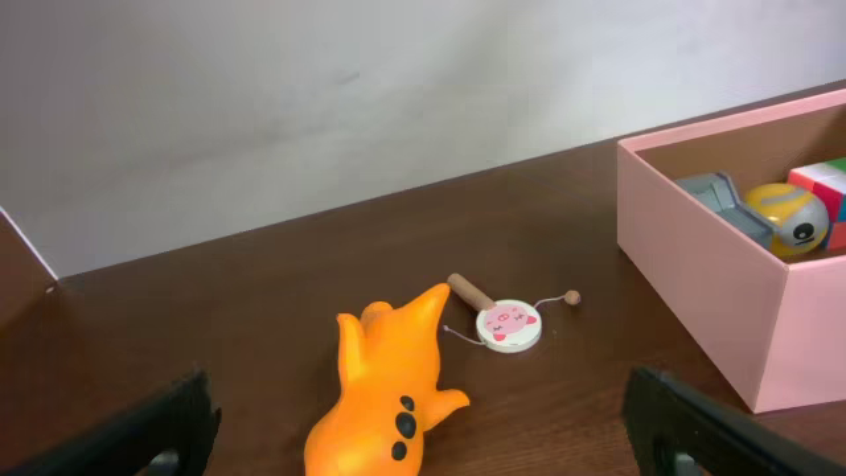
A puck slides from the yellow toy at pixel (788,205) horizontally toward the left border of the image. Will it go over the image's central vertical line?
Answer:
Yes
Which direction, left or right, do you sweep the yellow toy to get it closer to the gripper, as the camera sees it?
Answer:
Left
